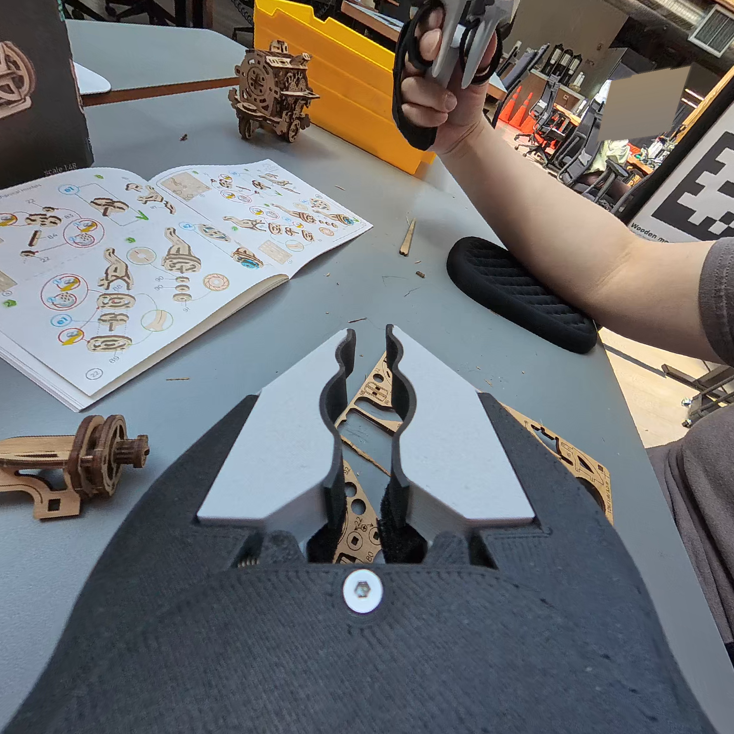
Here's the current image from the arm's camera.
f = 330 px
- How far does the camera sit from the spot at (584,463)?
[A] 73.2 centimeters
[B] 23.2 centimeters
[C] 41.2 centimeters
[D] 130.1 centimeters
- [B]
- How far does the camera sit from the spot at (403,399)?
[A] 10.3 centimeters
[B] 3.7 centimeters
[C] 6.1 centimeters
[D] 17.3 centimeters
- [A]
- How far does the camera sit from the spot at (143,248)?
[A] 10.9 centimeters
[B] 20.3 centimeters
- [B]
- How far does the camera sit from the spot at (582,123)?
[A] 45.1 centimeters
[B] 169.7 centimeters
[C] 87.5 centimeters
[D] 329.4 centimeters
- [D]
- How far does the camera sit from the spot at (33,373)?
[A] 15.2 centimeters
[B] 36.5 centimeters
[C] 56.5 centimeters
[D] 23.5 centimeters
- [A]
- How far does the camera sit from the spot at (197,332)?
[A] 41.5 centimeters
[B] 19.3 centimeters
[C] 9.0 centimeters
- [B]
